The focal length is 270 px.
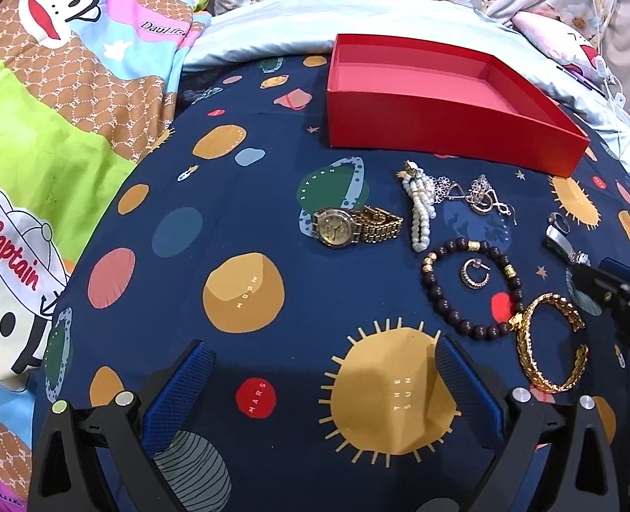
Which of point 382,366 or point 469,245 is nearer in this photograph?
point 382,366

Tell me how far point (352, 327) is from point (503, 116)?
0.606 feet

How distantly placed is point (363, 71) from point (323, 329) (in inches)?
13.00

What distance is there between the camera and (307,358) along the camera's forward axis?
0.12 m

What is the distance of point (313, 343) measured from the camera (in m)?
0.13

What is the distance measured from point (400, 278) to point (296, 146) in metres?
0.14

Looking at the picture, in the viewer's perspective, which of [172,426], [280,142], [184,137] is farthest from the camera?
[184,137]

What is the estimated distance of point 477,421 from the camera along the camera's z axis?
0.06 metres

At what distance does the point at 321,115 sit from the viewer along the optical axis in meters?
0.23

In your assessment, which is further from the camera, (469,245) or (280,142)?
(280,142)

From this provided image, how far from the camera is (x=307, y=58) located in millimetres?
344

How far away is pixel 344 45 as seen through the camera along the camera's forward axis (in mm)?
298

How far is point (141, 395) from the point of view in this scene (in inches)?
2.60

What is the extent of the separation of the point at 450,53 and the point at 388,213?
0.33 meters

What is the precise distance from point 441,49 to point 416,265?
0.35 m

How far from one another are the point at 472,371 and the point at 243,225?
0.15 meters

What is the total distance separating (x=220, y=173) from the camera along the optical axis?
200 millimetres

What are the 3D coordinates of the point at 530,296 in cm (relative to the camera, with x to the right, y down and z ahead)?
(12.9, 2.4, 12.5)

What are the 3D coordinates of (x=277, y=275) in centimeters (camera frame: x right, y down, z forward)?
(-2.0, 1.1, 14.7)

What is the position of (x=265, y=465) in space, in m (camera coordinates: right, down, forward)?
(-0.023, 0.092, 0.094)

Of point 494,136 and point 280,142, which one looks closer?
point 494,136

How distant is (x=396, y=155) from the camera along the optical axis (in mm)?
193

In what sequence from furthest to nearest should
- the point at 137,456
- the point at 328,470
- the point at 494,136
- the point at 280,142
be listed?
the point at 280,142 → the point at 494,136 → the point at 328,470 → the point at 137,456
